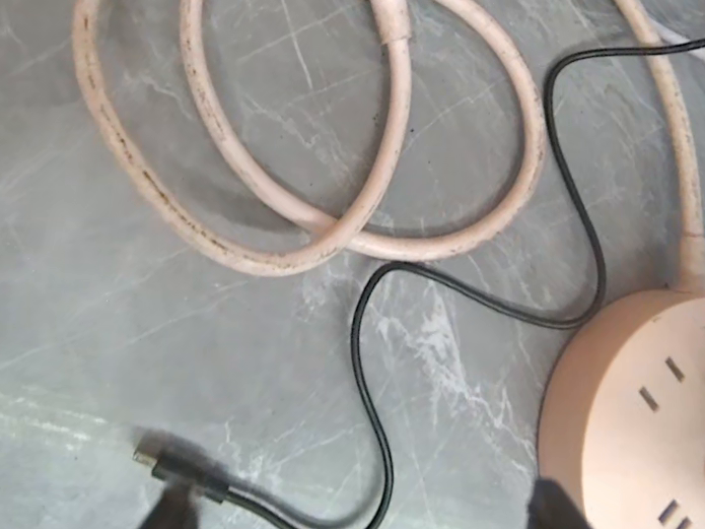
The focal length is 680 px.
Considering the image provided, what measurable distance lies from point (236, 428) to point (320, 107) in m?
0.099

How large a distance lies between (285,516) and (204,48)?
138 millimetres

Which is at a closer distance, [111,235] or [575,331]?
[111,235]

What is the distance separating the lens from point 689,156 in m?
0.240

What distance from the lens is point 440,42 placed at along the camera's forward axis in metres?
0.234

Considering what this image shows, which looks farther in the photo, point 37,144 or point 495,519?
point 495,519

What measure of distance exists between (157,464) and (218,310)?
44 millimetres

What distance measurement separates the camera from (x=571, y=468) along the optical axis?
8.78 inches

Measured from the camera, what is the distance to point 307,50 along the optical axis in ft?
0.739

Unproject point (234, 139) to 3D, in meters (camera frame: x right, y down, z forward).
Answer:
(-0.037, -0.038, 0.211)

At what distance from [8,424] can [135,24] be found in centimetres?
11.9

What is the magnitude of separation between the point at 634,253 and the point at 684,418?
0.184 feet

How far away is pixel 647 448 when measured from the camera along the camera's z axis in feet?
0.726

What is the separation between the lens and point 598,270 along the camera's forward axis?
0.239 meters

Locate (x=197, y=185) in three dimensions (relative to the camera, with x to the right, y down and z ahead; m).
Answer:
(-0.050, -0.025, 0.220)

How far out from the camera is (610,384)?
8.61 inches

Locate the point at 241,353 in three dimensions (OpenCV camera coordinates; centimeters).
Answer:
(-3.5, 2.4, 22.5)

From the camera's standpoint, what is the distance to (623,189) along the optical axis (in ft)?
0.822

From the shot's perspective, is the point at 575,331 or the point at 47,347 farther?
the point at 575,331

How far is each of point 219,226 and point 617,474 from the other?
0.464 ft

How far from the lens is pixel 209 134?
0.723 ft
